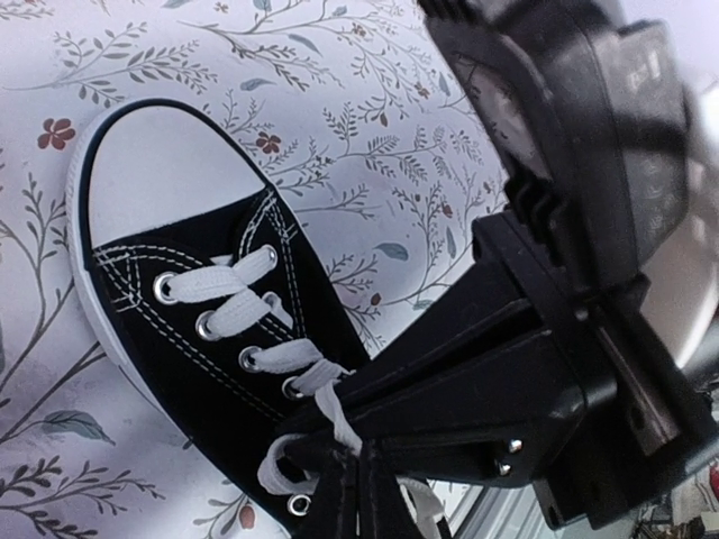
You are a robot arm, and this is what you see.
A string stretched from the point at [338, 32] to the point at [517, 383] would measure 0.275 metres.
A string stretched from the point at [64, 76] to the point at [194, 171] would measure 0.094 metres.
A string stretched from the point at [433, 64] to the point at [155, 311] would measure 0.344 metres.
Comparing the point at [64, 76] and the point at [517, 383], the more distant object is the point at [64, 76].
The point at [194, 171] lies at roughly 0.115 metres from the camera.
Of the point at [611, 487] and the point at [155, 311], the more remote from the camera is the point at [155, 311].
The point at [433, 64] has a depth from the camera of 0.338 metres.
